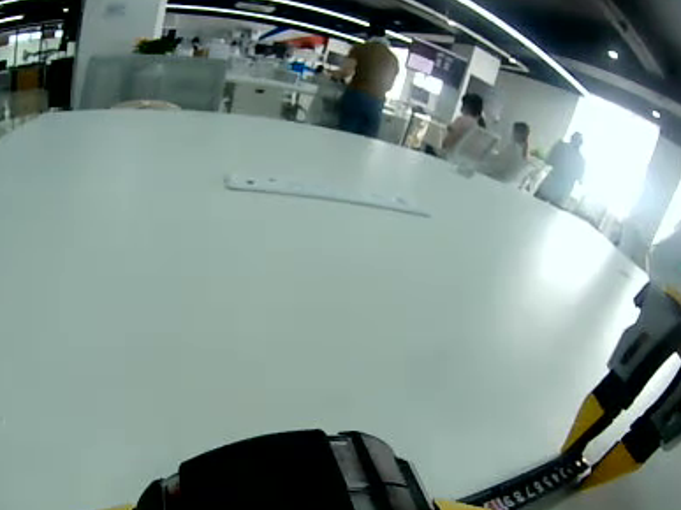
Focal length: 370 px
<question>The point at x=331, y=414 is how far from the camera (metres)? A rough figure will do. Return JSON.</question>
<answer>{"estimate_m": 0.19}</answer>
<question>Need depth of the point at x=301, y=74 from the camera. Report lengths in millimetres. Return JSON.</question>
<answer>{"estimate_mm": 4356}</answer>
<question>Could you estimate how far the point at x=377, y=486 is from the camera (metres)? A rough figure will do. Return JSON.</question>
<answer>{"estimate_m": 0.07}</answer>
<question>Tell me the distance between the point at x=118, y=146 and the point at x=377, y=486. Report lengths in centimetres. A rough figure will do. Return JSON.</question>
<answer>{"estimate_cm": 59}</answer>
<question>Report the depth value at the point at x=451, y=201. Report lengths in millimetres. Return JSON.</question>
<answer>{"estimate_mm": 686}</answer>
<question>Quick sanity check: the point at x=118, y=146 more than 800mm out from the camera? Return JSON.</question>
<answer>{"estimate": false}</answer>
